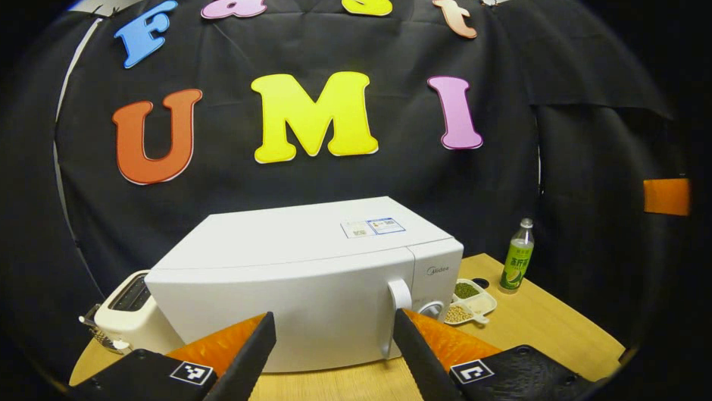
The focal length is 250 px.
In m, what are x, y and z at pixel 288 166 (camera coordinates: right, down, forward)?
(-0.183, -0.107, 0.633)

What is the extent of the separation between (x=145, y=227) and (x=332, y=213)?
56.4cm

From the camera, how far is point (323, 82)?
61.4 cm

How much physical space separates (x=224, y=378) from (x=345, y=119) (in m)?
0.679

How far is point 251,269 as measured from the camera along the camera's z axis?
8.80 inches

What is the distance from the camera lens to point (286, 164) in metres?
0.631

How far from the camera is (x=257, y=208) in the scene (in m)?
0.622

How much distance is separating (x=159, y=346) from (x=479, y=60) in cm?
120.1

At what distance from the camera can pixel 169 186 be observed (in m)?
0.514

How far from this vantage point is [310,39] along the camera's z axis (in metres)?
0.569

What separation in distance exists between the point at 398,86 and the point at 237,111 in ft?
1.549

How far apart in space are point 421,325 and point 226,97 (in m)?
0.703

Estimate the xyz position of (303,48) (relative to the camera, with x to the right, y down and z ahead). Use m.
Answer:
(-0.144, -0.515, 0.573)

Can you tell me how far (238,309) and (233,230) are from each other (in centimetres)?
16.1

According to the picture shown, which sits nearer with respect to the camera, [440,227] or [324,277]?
[324,277]

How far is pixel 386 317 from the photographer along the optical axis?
0.878 feet

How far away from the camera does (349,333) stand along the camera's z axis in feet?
0.860

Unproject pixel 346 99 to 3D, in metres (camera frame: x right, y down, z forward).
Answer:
(-0.023, -0.327, 0.638)

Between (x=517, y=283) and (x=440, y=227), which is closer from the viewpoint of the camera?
(x=517, y=283)

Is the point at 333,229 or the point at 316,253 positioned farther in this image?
the point at 333,229

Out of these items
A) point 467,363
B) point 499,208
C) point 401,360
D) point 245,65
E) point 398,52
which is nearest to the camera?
point 467,363

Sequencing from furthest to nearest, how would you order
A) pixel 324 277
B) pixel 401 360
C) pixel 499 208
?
pixel 499 208 → pixel 401 360 → pixel 324 277

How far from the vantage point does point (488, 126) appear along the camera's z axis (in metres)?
0.716
